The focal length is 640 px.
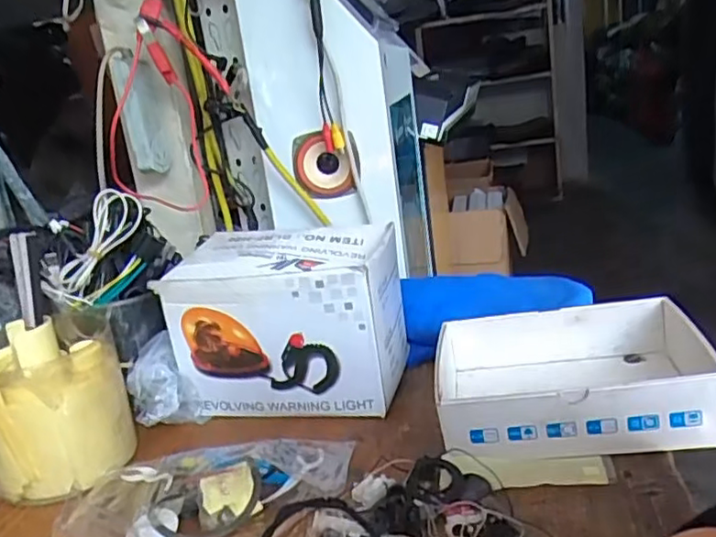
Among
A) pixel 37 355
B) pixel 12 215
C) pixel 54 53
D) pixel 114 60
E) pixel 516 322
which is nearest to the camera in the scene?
pixel 37 355

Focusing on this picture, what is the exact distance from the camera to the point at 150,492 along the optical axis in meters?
0.487

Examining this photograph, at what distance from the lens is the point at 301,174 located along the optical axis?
0.726 metres

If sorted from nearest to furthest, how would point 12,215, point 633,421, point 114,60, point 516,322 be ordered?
point 633,421
point 516,322
point 114,60
point 12,215

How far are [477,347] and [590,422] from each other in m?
0.163

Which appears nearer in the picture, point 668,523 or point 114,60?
point 668,523

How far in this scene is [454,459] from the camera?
0.490 meters

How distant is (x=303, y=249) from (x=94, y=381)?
0.226 metres

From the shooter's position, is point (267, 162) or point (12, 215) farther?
point (12, 215)

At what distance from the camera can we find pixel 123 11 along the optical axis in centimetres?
72.4

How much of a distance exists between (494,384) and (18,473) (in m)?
0.428

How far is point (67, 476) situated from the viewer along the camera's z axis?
0.522 m

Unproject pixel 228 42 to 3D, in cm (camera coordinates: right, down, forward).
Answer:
(-15.4, -26.9, 74.9)

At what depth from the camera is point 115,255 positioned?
0.628 metres

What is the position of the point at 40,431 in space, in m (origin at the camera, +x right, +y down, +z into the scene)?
(-0.254, 0.130, 0.504)

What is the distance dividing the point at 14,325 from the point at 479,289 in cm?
46.1

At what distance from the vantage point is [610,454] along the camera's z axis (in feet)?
1.573

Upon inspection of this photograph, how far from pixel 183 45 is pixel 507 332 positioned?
45.5 cm

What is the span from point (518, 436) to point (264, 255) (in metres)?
0.287

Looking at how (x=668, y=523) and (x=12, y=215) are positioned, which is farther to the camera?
(x=12, y=215)

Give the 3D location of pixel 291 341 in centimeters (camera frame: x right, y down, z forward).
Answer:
(-6.0, 6.5, 57.0)

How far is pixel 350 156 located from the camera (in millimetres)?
710

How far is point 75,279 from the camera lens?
1.978 feet
